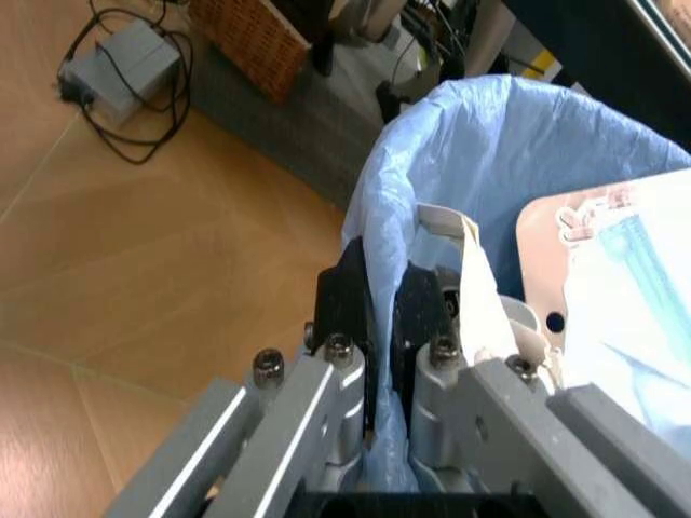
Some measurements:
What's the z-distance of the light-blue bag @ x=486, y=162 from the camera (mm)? I'd say 158 mm.
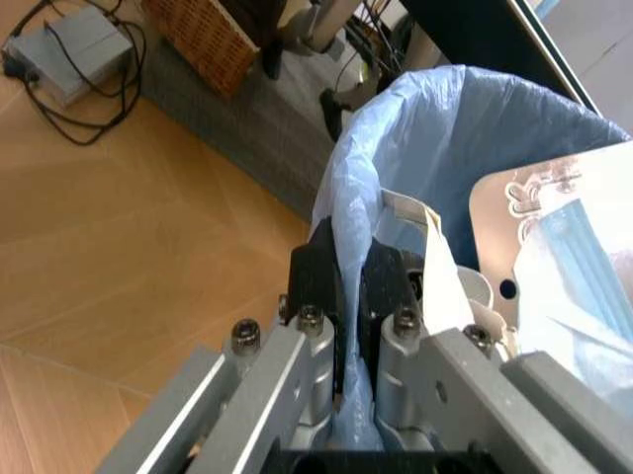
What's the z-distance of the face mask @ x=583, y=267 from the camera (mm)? I'd say 154 mm.
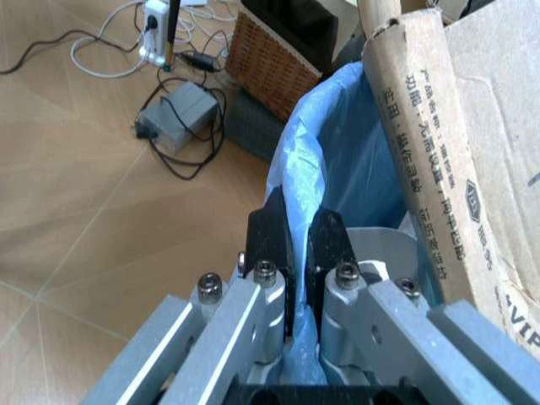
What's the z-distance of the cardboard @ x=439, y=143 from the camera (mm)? I'd say 85 mm.
